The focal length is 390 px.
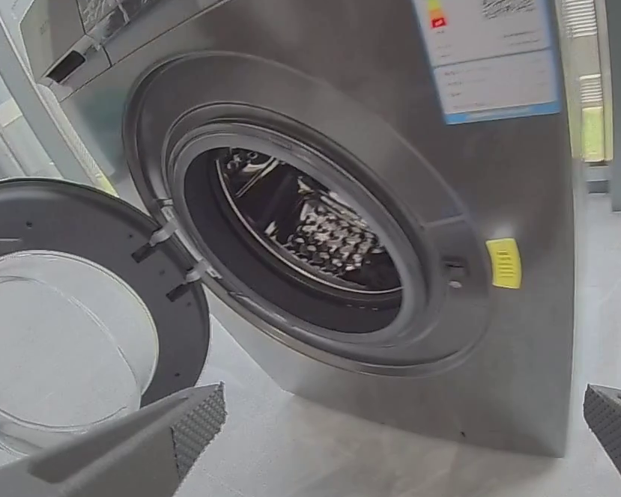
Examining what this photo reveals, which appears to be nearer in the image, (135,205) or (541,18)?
(541,18)

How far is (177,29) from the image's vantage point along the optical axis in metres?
0.268

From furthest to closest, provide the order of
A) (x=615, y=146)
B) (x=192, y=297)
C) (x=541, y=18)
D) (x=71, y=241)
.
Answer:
(x=615, y=146) → (x=192, y=297) → (x=71, y=241) → (x=541, y=18)

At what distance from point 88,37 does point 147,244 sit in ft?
0.874

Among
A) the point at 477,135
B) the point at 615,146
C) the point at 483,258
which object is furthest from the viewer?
the point at 615,146

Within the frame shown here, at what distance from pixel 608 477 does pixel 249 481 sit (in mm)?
654

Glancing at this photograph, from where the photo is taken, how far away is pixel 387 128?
0.241 metres

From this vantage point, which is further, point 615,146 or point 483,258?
point 615,146

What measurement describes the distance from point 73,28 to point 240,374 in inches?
33.24

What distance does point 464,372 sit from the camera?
421 millimetres

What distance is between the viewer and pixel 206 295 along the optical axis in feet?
2.158

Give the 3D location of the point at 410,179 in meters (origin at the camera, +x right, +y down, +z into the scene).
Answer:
(0.070, -0.049, 0.266)

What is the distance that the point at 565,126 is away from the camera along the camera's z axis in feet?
0.572

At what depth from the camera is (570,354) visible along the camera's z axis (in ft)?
1.011

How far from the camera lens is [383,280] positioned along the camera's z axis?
0.515 meters

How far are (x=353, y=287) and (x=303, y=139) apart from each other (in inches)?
12.43

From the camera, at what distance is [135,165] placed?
47.5cm

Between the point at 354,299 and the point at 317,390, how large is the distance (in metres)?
0.280

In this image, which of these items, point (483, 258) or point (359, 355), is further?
point (359, 355)

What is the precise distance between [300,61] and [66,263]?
416mm

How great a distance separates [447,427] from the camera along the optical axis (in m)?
0.578

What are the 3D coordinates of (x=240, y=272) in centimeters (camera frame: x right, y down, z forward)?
(-9.8, 3.5, 55.8)

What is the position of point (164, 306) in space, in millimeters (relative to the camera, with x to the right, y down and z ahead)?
(-208, 84, 555)
